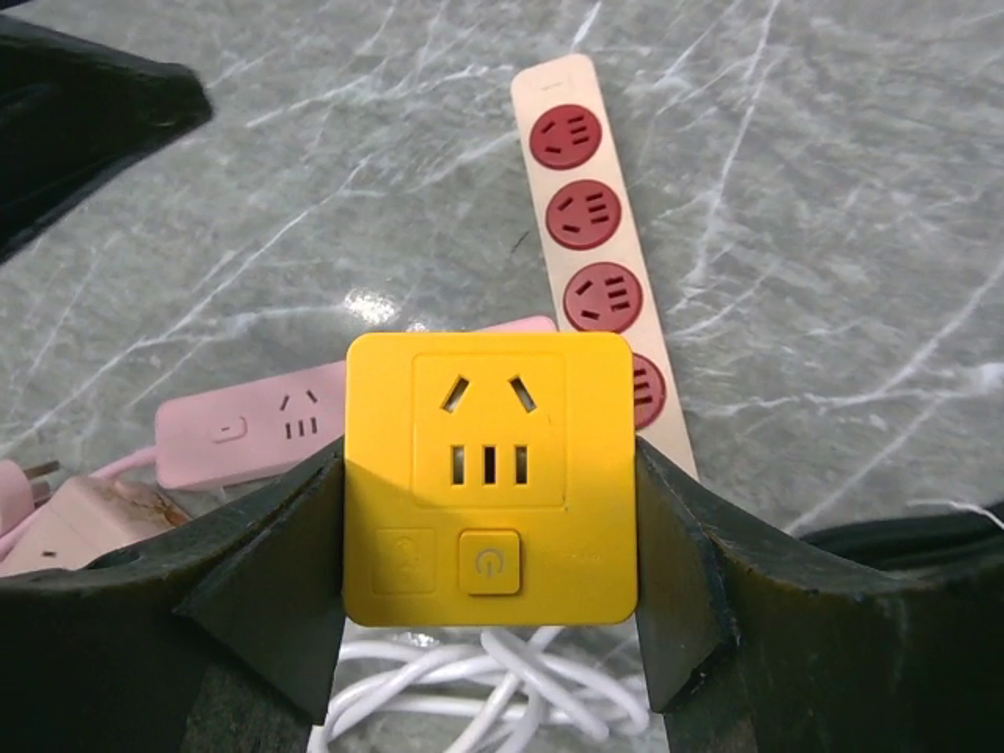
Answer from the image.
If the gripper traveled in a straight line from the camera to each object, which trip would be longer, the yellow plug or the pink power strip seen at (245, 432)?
The pink power strip.

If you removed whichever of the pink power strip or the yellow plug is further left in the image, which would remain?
The yellow plug.

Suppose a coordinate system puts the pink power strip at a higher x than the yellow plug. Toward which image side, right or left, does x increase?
Left.

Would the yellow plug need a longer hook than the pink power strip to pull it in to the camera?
No.

